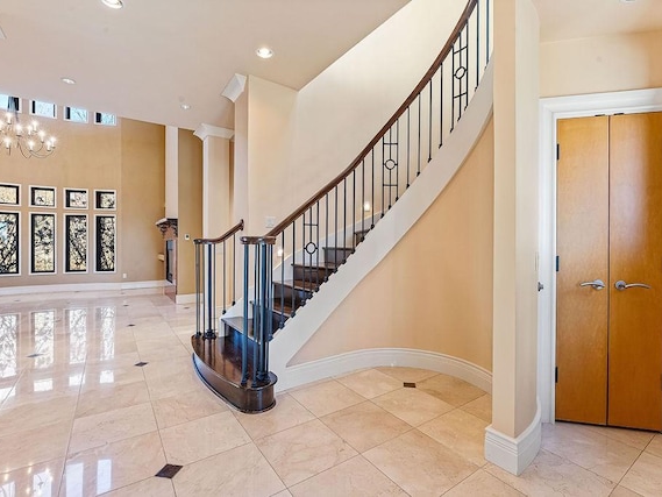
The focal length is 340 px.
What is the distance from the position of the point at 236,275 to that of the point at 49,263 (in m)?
7.61

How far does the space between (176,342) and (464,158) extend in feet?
13.1

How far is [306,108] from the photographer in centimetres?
442

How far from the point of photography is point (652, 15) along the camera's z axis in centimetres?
200

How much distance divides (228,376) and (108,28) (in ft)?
10.8

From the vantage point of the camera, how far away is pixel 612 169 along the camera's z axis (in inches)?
88.3

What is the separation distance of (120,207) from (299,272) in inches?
307

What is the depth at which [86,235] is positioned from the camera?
9.18 meters

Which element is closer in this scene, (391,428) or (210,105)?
(391,428)

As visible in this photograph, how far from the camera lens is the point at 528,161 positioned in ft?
6.45

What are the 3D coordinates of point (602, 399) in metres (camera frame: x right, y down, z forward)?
(1.87, 1.04, 2.28)

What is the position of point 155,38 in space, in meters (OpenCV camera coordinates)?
(-1.69, -2.02, 3.27)

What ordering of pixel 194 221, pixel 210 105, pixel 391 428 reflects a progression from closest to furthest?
pixel 391 428
pixel 210 105
pixel 194 221

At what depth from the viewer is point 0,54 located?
141 inches

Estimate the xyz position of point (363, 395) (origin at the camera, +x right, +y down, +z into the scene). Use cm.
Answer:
(27, 122, 279)

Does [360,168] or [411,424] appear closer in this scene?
[411,424]

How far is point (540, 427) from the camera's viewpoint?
209 centimetres

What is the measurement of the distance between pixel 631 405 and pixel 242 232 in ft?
12.6

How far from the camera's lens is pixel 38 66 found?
3819 millimetres

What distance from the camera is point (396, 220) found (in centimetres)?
330

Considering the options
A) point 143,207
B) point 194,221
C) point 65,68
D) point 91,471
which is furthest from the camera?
point 143,207

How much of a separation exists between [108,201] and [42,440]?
343 inches
